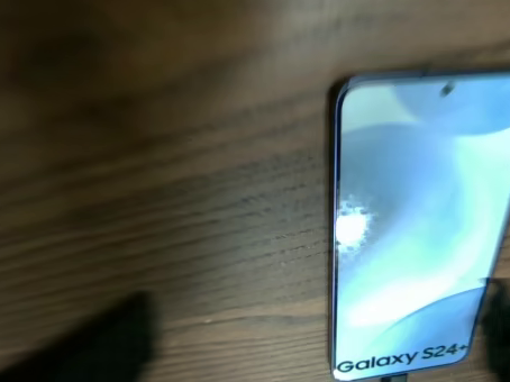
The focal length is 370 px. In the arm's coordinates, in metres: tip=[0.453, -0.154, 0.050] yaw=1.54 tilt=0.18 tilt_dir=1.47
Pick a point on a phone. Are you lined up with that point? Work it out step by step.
Phone: pixel (435, 130)
Spot straight below the gripper: (282, 209)
Gap right in the picture ≈ 0.052 m
Gap up in the picture ≈ 0.033 m
Picture right, in the arm's axes = (cos(yaw), sin(yaw)) = (cos(1.54), sin(1.54)) = (0.031, 1.000)
Picture up, in the arm's axes = (-sin(yaw), cos(yaw)) = (-1.000, 0.031)
Move = gap right × picture right + gap up × picture up = 0.052 × (0.031, 1.000) + 0.033 × (-1.000, 0.031) = (-0.031, 0.053) m
Goal = tip + move = (0.453, -0.154) + (-0.031, 0.053) = (0.422, -0.101) m
Distance to move = √((-0.031)² + 0.053²) = 0.061 m
Lined up (within 0.02 m)? 0.061 ≥ 0.02, so no
